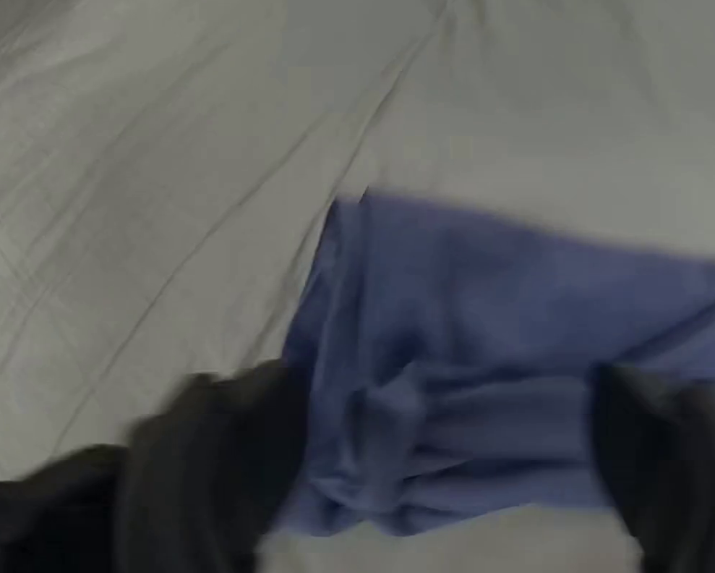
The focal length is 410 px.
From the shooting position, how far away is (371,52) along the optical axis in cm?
23.5

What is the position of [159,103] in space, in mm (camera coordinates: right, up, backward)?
(-125, 100, -217)

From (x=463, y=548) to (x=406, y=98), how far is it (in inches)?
9.46

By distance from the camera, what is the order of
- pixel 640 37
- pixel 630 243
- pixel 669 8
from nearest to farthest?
pixel 630 243 → pixel 640 37 → pixel 669 8

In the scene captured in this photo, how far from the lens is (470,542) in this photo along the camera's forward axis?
16.2 centimetres

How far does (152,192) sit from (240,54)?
107 millimetres

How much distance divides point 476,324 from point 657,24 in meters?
0.39

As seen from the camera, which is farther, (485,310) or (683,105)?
(683,105)

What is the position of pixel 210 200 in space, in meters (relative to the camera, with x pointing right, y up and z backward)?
(-0.075, 0.040, -0.200)

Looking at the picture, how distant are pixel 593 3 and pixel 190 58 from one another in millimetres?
360

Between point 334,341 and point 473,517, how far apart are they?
0.329ft

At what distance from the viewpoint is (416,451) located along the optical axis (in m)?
0.17

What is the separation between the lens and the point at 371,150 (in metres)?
0.21

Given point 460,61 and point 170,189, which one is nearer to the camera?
point 170,189

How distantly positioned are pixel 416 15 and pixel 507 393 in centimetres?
25.6

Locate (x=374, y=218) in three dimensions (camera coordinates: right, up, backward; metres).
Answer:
(0.008, 0.033, -0.199)

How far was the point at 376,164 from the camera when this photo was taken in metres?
0.21

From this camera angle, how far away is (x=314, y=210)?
0.20m

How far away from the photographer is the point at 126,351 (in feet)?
0.58

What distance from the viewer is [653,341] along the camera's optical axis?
0.532 feet

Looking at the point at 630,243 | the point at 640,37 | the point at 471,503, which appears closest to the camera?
the point at 471,503

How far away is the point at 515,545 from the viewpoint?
162 mm
